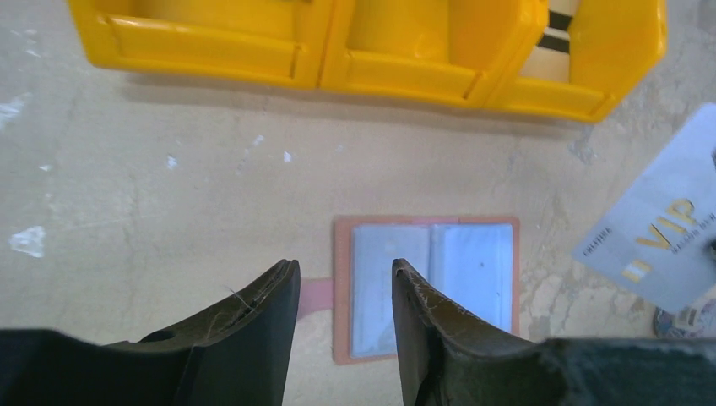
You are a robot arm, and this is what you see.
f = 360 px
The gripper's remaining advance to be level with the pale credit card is 1.6cm.
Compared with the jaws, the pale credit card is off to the right.
